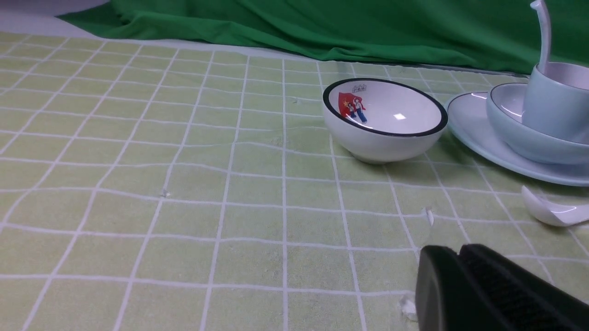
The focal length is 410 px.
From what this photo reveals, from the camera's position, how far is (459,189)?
0.374 metres

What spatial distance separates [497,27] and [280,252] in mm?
508

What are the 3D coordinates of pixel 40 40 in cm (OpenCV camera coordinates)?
(-33.7, -17.2, 55.3)

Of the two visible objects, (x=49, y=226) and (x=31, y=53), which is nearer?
(x=49, y=226)

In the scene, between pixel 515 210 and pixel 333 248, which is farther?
pixel 515 210

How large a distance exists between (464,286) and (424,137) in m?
0.262

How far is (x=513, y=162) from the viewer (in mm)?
398

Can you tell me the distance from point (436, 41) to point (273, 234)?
0.445m

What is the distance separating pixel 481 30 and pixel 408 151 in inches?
14.09

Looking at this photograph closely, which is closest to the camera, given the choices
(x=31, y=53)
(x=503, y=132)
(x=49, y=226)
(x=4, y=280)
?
(x=4, y=280)

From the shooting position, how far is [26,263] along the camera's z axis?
265mm

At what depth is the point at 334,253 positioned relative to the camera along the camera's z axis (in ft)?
0.974

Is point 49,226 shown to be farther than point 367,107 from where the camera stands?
No

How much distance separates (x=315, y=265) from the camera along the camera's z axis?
11.25 inches

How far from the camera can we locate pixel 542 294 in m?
0.091

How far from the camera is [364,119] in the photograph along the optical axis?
1.367 ft

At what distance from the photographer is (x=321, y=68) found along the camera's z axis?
57.3 cm

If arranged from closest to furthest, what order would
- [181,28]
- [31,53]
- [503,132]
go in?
[503,132] → [31,53] → [181,28]

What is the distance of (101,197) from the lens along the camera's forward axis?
32.0cm

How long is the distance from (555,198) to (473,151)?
0.087 metres

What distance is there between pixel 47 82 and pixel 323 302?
0.397 metres

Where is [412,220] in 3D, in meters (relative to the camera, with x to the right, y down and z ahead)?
(0.094, 0.040, 0.333)

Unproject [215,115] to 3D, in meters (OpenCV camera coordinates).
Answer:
(-0.085, -0.059, 0.439)
